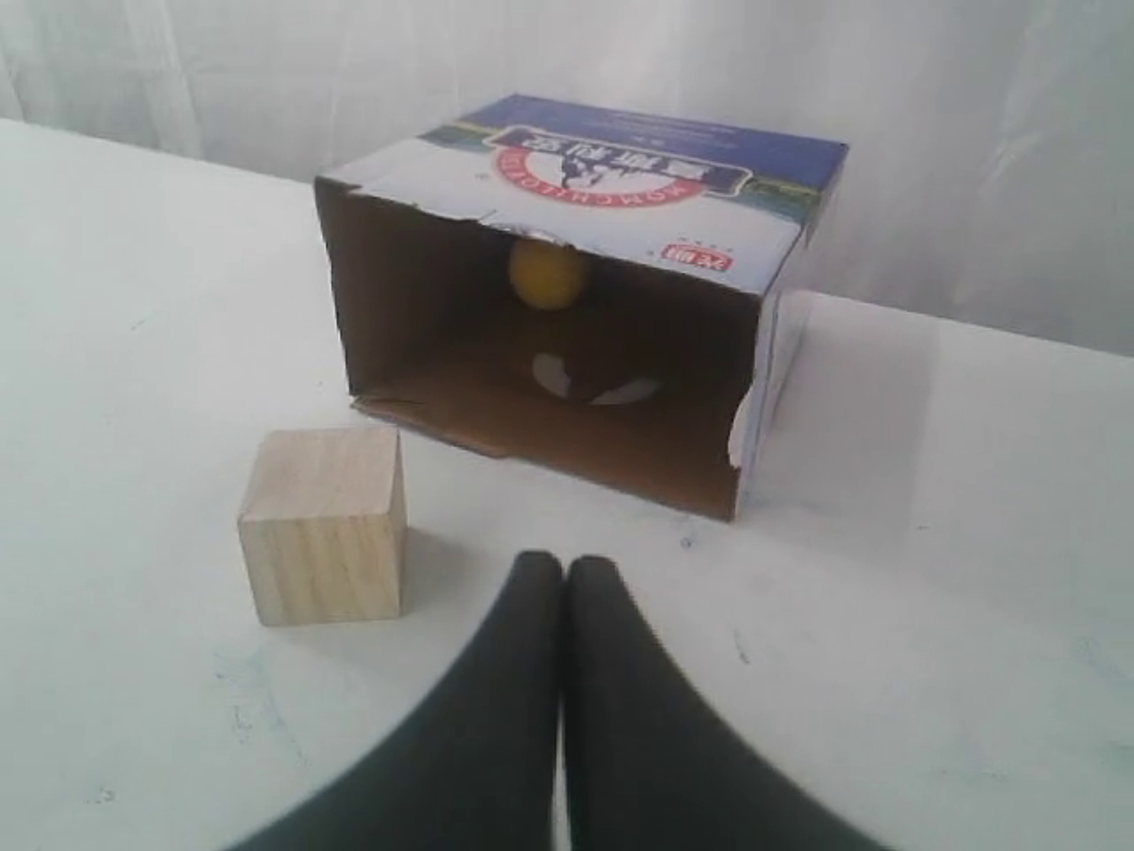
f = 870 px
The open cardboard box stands 13.8 centimetres high.
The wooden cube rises 6.2 centimetres from the table.
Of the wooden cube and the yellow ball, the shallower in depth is the wooden cube.
